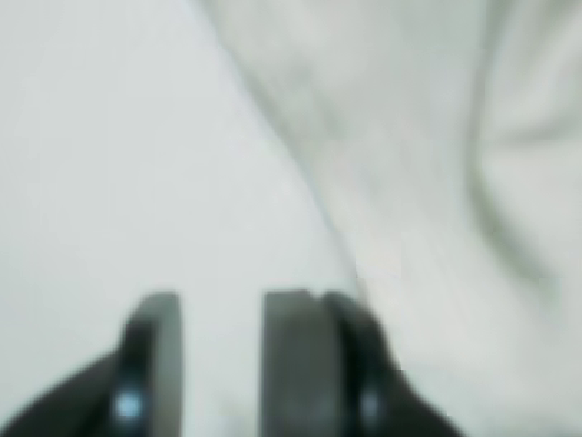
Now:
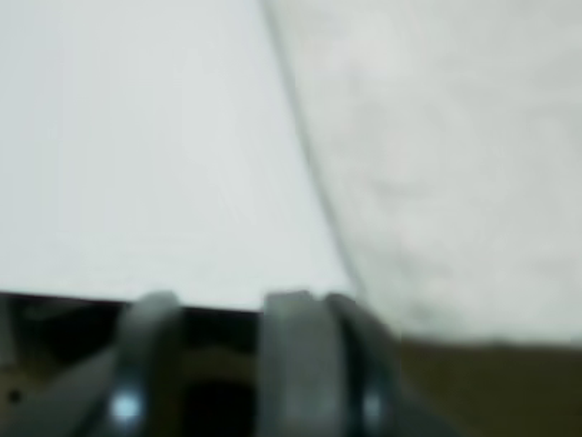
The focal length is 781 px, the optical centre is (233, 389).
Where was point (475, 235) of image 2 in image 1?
out of view
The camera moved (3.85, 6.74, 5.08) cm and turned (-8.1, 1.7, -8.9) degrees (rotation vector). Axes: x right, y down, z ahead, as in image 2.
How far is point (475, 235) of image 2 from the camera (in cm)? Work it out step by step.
Match in image 1: out of view, so can't triangulate
Depth: about 13.9 cm
